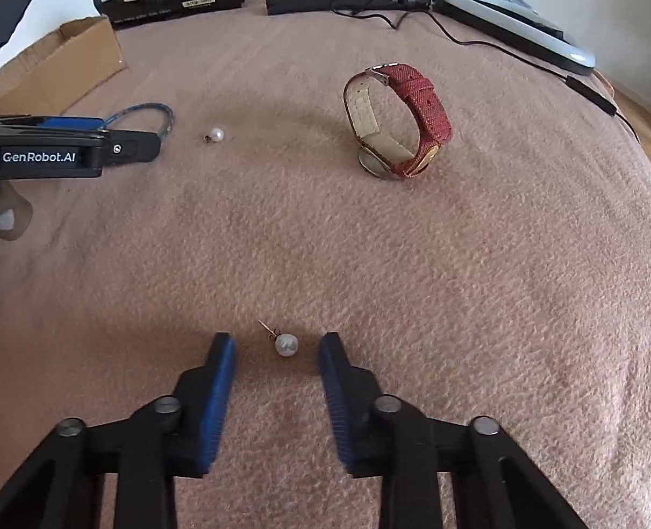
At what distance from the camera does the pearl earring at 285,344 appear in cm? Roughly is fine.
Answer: Maybe 12 cm.
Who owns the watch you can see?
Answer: I can't tell who owns the watch from this photo.
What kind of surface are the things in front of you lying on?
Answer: A soft, pinkish-beige fabric
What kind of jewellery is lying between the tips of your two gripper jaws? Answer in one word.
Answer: Earring
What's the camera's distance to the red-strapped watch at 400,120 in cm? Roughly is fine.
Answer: 19 cm or so.
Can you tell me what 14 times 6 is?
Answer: 14 times 6 is 84.
